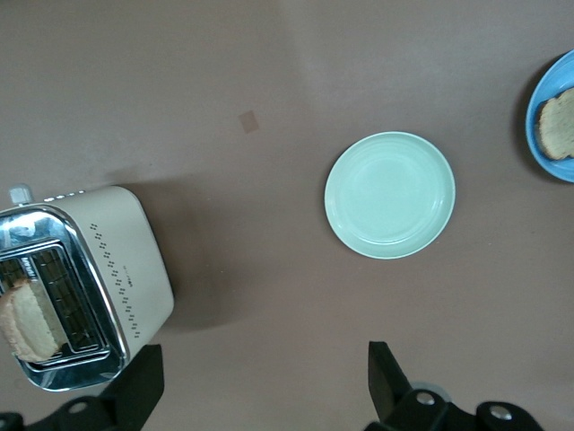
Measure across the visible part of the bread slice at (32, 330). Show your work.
Real size: about 9.5 cm
Endpoints: (12, 289), (47, 358)
Size in pixels = sqrt((47 - 12)^2 + (358 - 289)^2) = 77 px
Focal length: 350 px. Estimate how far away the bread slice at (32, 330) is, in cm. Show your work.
Depth = focal length * real size / size in pixels = 350 * 9.5 / 77 = 43.2 cm
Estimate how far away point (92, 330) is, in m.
0.440
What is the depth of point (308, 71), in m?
0.521
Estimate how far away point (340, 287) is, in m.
0.599
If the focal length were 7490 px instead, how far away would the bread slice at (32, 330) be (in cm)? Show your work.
Depth = focal length * real size / size in pixels = 7490 * 9.5 / 77 = 924.1 cm
